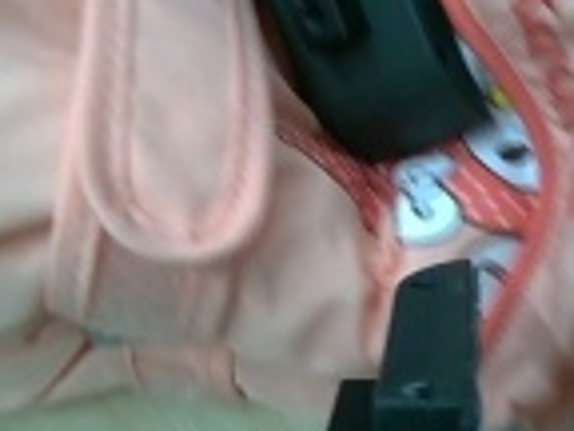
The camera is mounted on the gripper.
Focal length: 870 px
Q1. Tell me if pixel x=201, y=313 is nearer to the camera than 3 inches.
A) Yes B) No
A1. B

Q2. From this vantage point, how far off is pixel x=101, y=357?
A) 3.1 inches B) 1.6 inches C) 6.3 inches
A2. C

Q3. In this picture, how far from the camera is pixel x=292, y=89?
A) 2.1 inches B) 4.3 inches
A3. B

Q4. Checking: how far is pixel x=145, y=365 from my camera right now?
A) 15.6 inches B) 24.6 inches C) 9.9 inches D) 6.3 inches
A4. D

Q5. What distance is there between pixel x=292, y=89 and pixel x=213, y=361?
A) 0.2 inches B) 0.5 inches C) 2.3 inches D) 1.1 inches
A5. C

